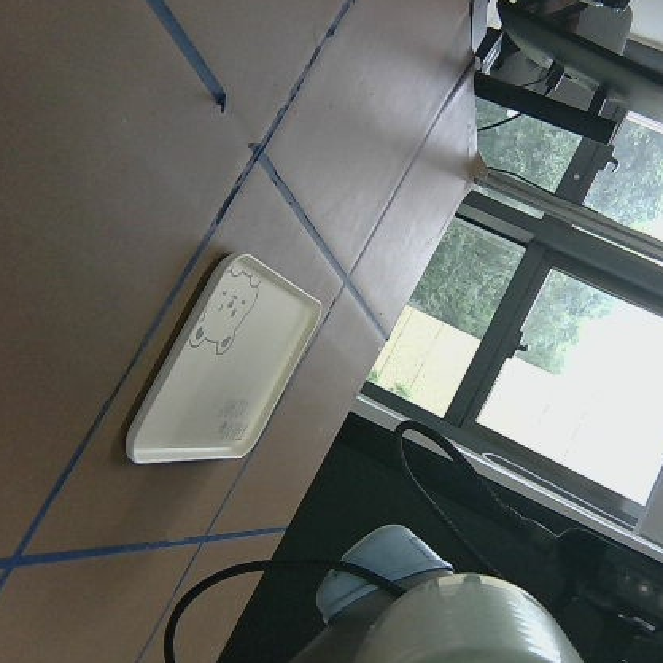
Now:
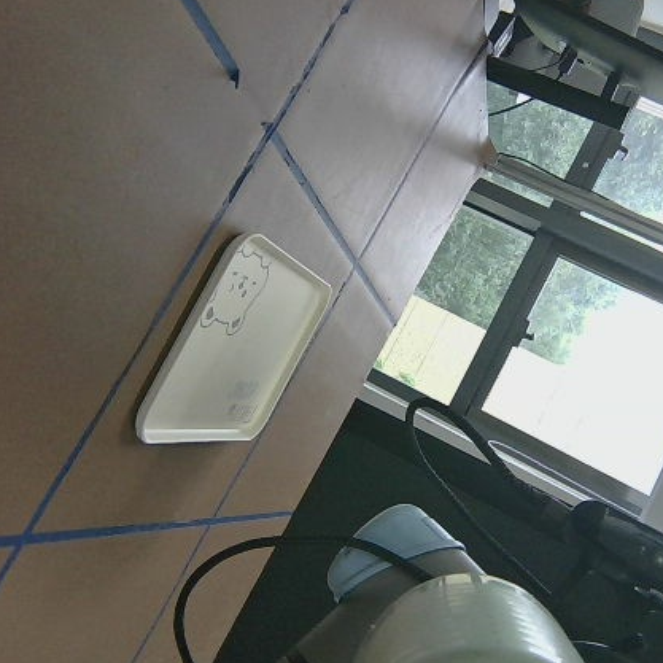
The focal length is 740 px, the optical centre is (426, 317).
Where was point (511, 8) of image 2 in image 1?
[498, 25]
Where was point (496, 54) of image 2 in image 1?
[485, 70]
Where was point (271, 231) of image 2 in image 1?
[259, 250]
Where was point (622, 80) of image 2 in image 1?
[609, 95]
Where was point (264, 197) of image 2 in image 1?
[253, 217]
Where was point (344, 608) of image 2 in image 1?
[331, 630]
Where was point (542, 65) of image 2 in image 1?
[530, 81]
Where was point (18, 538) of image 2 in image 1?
[7, 561]
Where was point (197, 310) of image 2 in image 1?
[187, 331]
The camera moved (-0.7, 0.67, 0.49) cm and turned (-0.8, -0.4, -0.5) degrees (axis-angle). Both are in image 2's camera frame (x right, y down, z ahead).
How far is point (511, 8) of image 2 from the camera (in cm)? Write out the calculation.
Match in image 1: (498, 25)
Lens distortion: small
Corrected for the turn = (498, 25) rotated by (0.8, 0.4, 0.5) degrees = (506, 13)
Parallax in x = 506 - 511 = -5 px, too small to triangulate
Depth: about 117.8 cm
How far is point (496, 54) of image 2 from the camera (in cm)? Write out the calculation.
Match in image 1: (485, 70)
Lens distortion: small
Corrected for the turn = (485, 70) rotated by (0.8, 0.4, 0.5) degrees = (493, 59)
Parallax in y = 59 - 54 = 5 px, too small to triangulate
Depth: about 121.9 cm
